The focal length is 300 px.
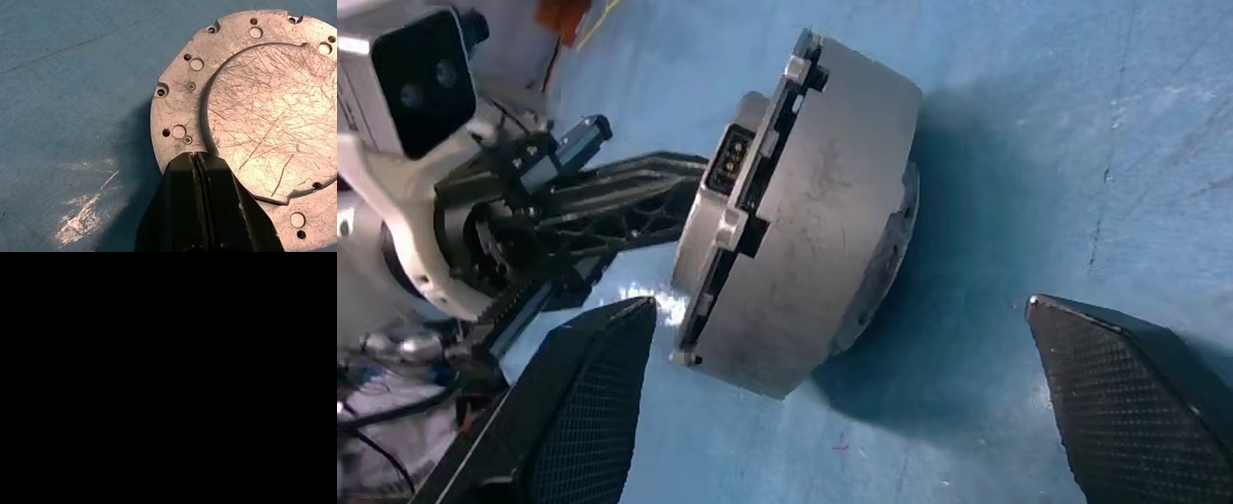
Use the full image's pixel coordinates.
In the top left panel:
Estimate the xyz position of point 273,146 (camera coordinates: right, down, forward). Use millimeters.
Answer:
(37, 7, 106)

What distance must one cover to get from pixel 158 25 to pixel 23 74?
3.05 inches

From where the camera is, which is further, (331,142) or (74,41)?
(74,41)

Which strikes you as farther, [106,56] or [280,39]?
[106,56]

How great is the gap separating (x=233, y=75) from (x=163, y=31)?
0.235 feet

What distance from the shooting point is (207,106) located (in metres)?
0.11

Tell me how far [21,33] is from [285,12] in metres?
0.12

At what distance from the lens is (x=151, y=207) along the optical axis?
0.08m

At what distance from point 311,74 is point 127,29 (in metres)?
0.10

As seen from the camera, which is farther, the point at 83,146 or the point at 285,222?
the point at 83,146

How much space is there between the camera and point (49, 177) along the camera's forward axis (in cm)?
12.2

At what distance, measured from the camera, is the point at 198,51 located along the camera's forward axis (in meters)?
0.12

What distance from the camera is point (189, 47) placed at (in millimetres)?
118

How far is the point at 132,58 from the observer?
15.5 cm

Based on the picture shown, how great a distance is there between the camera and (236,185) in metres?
0.08

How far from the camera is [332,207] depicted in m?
0.10

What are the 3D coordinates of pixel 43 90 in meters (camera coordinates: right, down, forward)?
(-0.057, -0.016, 0.134)
